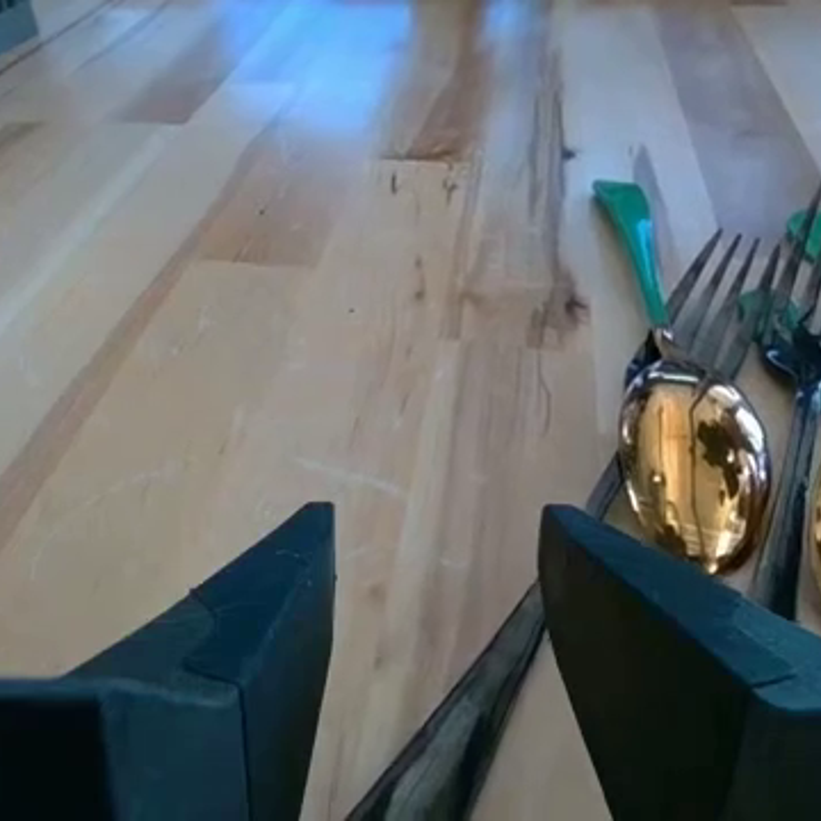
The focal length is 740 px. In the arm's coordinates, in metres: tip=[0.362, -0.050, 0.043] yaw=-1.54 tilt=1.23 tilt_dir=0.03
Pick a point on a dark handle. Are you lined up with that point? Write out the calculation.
Dark handle: at (468, 694)
Going straight down, the gripper lands at: (413, 701)
Gap right in the image ≈ 0.010 m
Gap up in the image ≈ 0.001 m
Image right, in the arm's axes = (cos(yaw), sin(yaw)) = (cos(-1.54), sin(-1.54)) = (0.031, -1.000)
Image up, in the arm's axes = (-sin(yaw), cos(yaw)) = (1.000, 0.031)
Move = gap right × image right + gap up × image up = 0.010 × (0.031, -1.000) + 0.001 × (1.000, 0.031) = (0.001, -0.010) m
Target = tip + move = (0.362, -0.050) + (0.001, -0.010) = (0.363, -0.060) m
Distance to move = √(0.001² + (-0.010)²) = 0.010 m
Lined up (within 0.02 m)? 0.010 < 0.02, so yes
